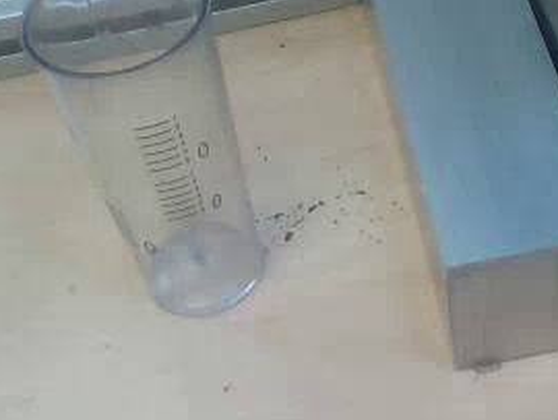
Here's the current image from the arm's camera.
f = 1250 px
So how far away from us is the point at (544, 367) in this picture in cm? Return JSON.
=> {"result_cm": 38.0}
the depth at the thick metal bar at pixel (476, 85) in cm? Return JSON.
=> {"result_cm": 39.4}
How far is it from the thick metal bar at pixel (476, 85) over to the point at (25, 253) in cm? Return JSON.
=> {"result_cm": 17.1}
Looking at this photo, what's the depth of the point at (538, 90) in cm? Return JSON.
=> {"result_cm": 38.8}
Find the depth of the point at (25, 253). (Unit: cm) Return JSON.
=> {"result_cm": 45.0}
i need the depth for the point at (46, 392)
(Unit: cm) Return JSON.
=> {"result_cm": 40.7}
